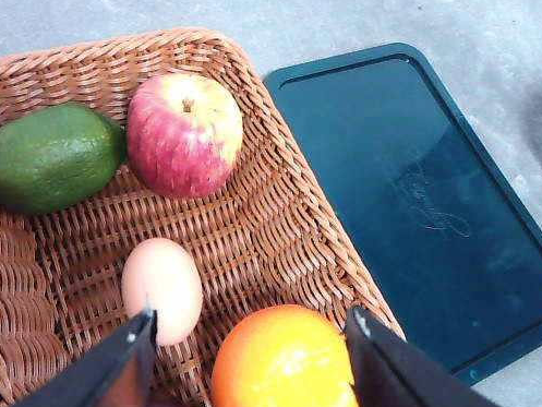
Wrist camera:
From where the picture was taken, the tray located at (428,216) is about 15 in away.
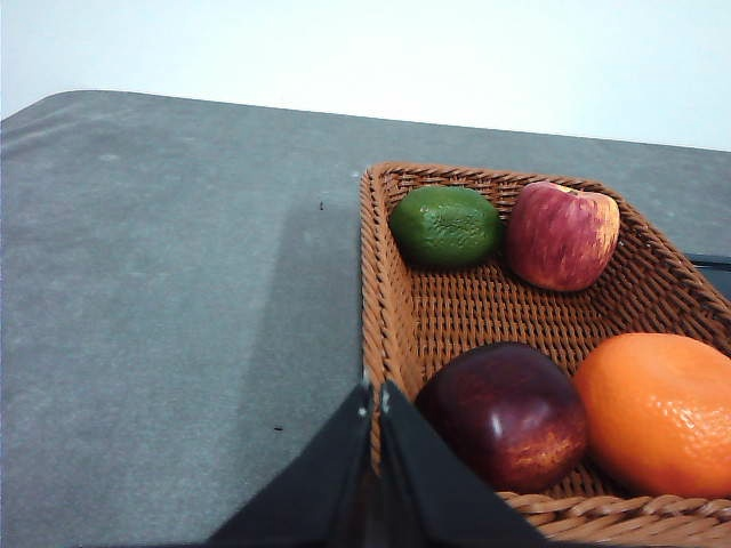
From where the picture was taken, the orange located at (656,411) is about 8 in away.
